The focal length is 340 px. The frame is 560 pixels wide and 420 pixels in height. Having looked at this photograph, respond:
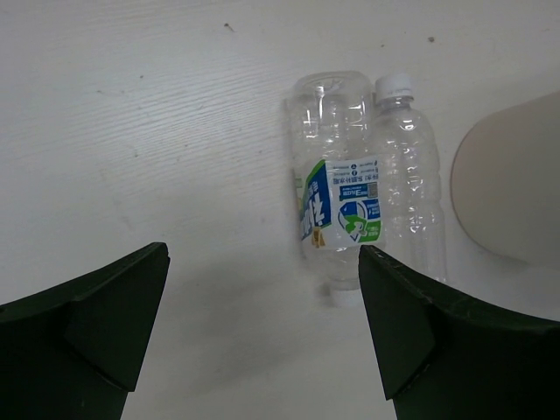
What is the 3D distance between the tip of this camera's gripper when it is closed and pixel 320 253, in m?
0.148

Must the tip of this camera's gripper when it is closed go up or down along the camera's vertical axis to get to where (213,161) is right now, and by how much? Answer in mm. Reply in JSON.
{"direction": "up", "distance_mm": 63}

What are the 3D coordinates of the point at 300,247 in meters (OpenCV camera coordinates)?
(0.026, 0.032, 0.330)

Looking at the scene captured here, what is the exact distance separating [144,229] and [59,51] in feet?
0.527

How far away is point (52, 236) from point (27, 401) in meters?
0.253

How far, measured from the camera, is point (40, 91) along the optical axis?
10.86 inches

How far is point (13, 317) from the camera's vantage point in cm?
7.0

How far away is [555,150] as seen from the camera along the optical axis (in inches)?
9.64

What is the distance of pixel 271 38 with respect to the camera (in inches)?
12.25

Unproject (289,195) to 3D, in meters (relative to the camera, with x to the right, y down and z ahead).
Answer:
(0.015, -0.017, 0.324)

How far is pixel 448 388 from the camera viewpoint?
0.240ft

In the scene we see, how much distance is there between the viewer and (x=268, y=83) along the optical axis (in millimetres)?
313

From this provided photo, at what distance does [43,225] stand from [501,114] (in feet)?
1.406

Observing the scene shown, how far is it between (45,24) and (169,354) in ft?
0.973

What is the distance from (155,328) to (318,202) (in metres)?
0.184

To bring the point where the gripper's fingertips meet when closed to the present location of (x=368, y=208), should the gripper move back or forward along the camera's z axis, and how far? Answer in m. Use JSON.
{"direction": "forward", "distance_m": 0.123}

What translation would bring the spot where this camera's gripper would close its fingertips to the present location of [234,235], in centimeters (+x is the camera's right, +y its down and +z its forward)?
(-3.1, 0.4, 16.7)

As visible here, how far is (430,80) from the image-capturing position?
0.347 m

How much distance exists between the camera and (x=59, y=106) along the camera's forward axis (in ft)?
0.917

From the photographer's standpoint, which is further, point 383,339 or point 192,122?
point 192,122

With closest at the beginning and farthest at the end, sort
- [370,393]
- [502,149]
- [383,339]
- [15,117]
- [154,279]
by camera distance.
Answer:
1. [383,339]
2. [154,279]
3. [15,117]
4. [502,149]
5. [370,393]

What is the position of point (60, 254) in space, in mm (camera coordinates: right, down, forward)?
(-179, 34, 287)

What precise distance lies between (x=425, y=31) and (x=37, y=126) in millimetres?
370

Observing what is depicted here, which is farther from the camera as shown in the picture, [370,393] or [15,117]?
[370,393]

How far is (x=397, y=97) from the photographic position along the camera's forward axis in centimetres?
29.6

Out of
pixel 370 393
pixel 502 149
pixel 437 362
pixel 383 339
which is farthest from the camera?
pixel 370 393

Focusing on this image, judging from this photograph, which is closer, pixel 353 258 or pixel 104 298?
pixel 104 298
